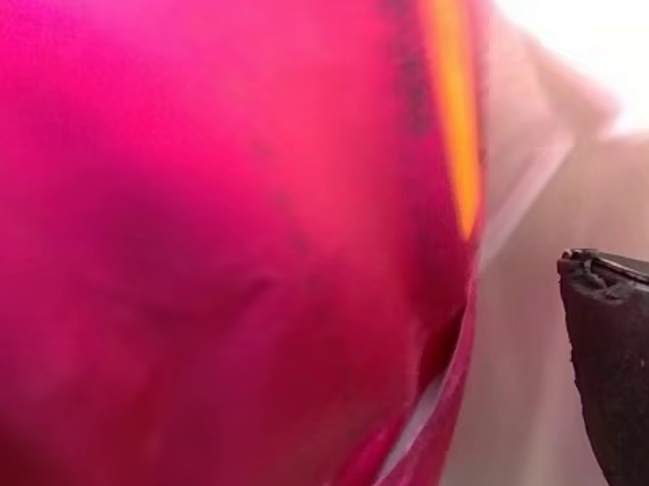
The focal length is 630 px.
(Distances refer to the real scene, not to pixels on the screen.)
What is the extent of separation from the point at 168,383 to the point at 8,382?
2.2cm

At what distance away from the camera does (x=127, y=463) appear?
0.09 meters

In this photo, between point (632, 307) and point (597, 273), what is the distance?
0.01m

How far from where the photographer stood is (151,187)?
88 mm

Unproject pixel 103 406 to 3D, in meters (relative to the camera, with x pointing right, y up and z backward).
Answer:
(-0.032, -0.023, -0.088)

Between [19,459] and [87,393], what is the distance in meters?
0.01

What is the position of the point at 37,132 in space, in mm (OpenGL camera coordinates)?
(-40, 16, -85)

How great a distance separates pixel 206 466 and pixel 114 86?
57mm

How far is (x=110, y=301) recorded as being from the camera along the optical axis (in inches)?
3.45

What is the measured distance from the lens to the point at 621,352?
8.5cm

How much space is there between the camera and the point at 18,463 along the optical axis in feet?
0.28

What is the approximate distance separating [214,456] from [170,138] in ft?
0.15

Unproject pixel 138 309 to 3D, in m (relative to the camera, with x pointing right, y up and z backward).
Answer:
(-0.027, -0.010, -0.089)

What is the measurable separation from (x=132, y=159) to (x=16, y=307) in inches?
1.04

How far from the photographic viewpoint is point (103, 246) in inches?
3.43

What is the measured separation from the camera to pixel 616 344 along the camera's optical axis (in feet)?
0.28

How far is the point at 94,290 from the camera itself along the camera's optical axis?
8.7 cm

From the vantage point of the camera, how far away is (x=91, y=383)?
0.286ft
